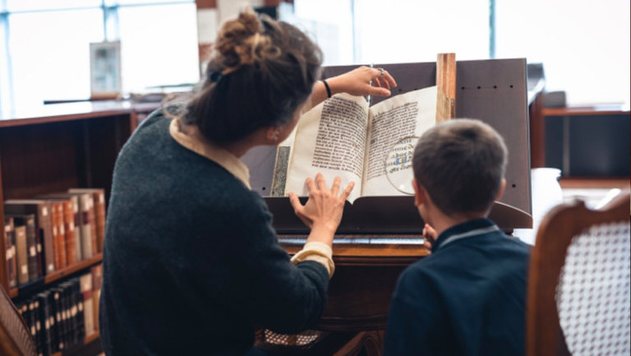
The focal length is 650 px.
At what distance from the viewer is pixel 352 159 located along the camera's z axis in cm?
141

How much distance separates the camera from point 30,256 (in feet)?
7.84

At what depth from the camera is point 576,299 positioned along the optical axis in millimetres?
753

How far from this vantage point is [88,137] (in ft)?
9.96

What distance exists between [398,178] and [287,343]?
651 mm

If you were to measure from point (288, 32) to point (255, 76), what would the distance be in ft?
0.38

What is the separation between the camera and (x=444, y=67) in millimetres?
1525

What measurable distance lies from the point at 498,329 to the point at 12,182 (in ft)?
7.59

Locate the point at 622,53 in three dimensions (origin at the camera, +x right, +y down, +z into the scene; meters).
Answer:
(3.07, -1.24, 6.55)

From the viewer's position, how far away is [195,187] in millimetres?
1056

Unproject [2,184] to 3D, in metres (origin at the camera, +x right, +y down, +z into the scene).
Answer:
(-1.26, 0.03, 2.63)

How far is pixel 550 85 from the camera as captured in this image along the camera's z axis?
6.74 metres

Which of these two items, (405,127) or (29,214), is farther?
(29,214)

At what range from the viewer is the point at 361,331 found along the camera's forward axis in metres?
1.47

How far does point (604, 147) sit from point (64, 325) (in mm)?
5227

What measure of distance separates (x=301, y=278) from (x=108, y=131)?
83.6 inches

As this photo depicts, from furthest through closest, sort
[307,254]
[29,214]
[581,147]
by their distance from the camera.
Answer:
[581,147] > [29,214] > [307,254]

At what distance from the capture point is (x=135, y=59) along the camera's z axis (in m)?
7.20

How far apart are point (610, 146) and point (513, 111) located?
5206 mm

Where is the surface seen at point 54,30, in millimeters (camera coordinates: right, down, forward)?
(-2890, -1629, 7254)

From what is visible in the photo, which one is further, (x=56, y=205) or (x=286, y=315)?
(x=56, y=205)

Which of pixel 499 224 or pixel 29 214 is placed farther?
pixel 29 214

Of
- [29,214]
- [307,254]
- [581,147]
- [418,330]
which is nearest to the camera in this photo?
[418,330]
